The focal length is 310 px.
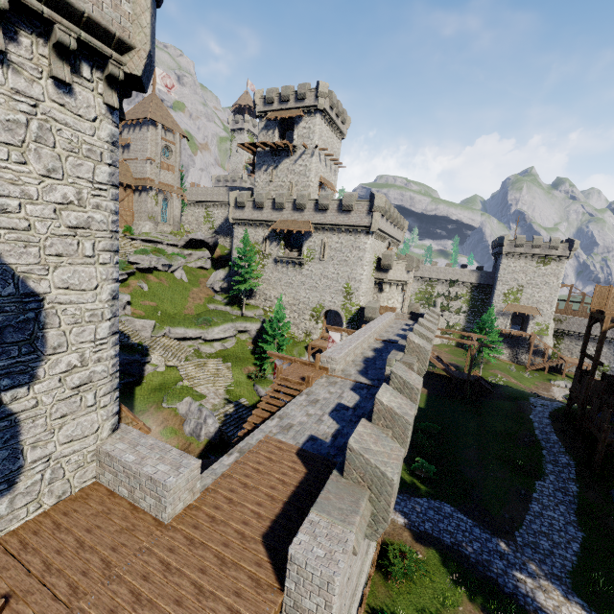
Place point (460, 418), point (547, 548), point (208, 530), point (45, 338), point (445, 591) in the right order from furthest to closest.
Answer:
1. point (460, 418)
2. point (547, 548)
3. point (445, 591)
4. point (208, 530)
5. point (45, 338)

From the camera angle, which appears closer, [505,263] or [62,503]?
[62,503]

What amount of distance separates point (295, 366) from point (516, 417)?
27898mm

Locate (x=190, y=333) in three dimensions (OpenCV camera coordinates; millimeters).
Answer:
(-12542, 2839, 33031)

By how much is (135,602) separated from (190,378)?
25.3 metres

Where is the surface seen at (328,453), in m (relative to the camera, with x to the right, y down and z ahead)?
(0.71, 4.83, 10.12)

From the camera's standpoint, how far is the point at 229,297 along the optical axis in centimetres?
4156

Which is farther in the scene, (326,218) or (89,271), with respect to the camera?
(326,218)

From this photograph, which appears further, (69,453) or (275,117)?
(275,117)

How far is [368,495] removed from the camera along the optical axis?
23.4 feet

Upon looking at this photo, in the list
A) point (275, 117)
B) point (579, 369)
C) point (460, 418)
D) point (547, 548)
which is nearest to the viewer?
point (547, 548)

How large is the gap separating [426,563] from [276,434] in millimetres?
13319

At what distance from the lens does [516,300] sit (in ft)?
187

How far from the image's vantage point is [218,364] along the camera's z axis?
31422 mm

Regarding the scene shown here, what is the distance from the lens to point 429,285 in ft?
216

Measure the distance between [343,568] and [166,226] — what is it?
51731mm

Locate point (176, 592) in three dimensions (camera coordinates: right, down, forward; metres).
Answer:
(-2.39, 5.20, 5.59)

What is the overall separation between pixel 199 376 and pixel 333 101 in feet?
133

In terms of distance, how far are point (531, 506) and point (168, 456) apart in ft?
85.2

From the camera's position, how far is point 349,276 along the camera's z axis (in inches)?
1448

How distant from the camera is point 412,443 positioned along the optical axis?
28.8 metres

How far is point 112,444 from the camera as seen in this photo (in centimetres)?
790

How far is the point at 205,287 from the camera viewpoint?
146 feet
